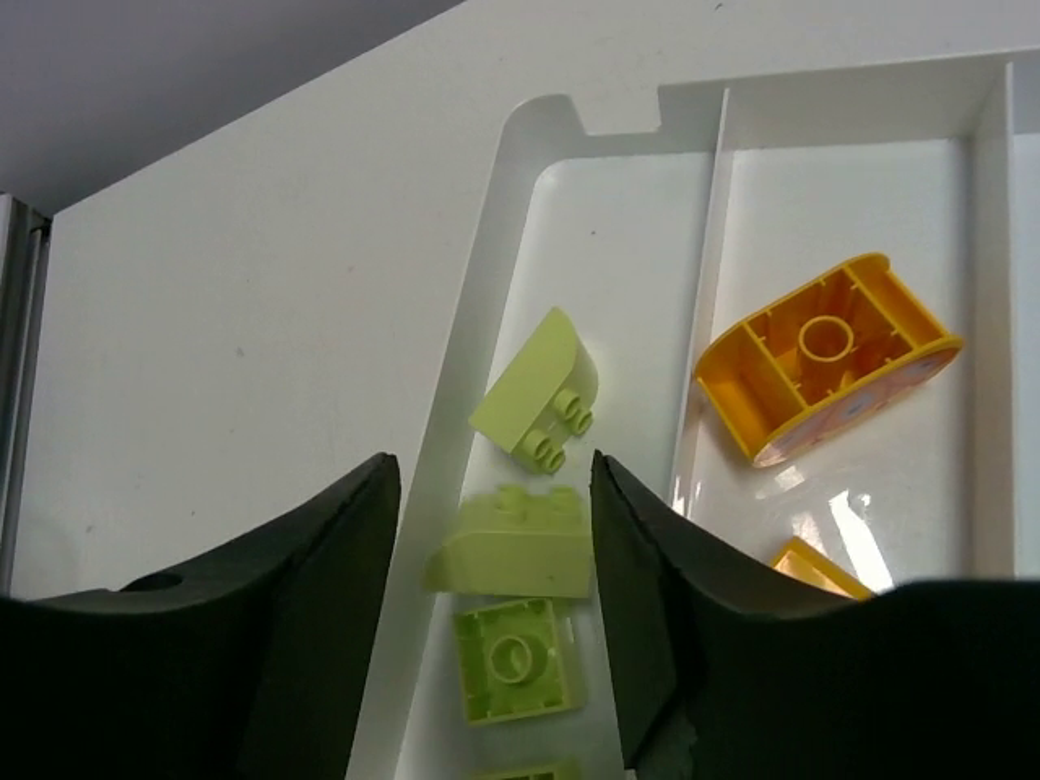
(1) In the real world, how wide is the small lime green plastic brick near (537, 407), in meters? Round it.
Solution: 0.04 meters.
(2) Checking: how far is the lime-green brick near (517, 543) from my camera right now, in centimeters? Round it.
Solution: 19 centimeters.
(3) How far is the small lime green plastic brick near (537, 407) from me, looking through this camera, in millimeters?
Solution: 200 millimeters.
